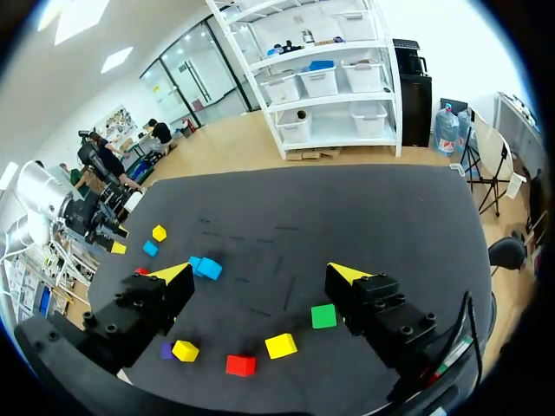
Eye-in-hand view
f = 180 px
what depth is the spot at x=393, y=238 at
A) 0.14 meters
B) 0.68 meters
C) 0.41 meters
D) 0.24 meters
D)
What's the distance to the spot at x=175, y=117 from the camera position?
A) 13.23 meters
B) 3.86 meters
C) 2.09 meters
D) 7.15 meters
B)
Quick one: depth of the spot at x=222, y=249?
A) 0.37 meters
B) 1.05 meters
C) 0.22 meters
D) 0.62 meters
A)
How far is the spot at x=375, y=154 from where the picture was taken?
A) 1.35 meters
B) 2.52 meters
A)
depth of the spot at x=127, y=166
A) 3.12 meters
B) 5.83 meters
A)
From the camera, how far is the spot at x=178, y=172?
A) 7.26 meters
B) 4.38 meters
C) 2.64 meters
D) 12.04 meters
C)
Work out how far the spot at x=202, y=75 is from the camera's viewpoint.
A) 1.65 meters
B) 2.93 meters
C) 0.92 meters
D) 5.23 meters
B)
